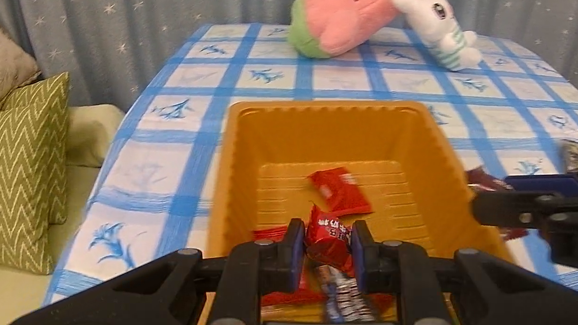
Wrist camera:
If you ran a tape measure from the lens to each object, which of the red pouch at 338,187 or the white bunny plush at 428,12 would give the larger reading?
the white bunny plush
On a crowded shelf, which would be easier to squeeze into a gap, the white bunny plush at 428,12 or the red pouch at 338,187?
the red pouch
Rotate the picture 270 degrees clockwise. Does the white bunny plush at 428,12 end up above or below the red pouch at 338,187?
above
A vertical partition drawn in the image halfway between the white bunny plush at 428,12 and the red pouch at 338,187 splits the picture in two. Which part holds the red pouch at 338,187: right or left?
left
